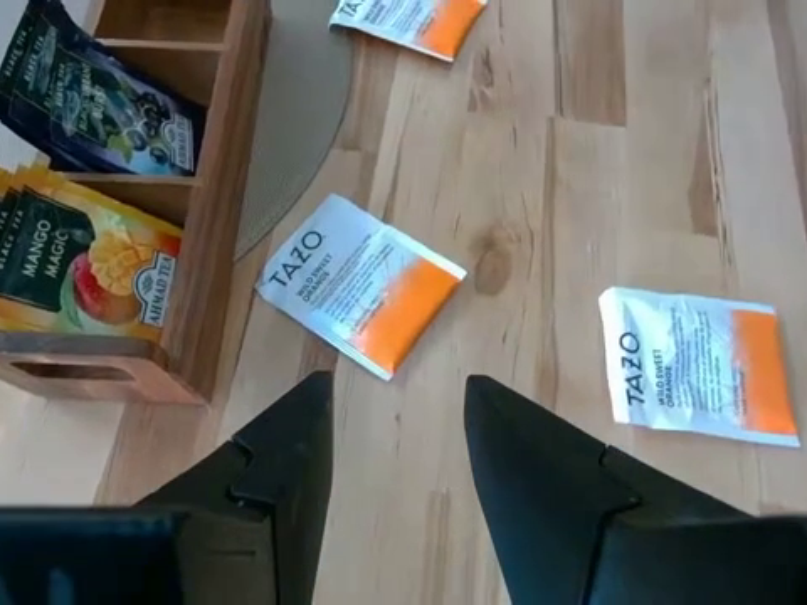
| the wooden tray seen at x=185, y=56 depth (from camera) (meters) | 0.274 |
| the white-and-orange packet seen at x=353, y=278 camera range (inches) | 10.3 |
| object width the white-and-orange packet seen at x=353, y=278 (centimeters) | 8.0 |
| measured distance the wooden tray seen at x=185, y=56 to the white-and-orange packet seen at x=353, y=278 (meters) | 0.142 |
